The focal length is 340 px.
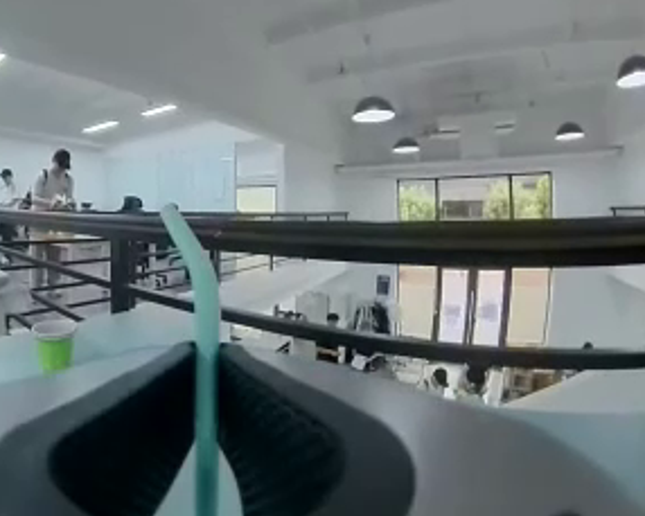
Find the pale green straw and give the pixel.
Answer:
(204,505)

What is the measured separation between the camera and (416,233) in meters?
0.663

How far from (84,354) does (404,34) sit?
5.838 m

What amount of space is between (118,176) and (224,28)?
325.0cm

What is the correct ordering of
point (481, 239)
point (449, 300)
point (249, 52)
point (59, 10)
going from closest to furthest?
point (481, 239) → point (59, 10) → point (249, 52) → point (449, 300)

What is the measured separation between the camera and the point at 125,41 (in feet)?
7.878

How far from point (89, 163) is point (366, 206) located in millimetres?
6021

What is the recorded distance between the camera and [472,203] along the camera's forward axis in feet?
23.914

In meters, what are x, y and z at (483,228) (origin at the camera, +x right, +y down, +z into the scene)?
(0.291, -0.044, 0.629)

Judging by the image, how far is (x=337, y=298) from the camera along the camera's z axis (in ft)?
30.279

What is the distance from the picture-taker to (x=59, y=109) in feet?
14.281

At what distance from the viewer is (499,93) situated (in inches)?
247.03

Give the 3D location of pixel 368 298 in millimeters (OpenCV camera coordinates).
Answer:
(1226, 1074, 9506)

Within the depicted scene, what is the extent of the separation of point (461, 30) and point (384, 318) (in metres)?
6.515

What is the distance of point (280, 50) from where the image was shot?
16.338 feet

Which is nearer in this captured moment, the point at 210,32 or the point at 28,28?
the point at 28,28

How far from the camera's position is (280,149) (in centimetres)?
564.5

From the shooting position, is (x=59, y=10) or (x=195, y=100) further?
(x=195, y=100)
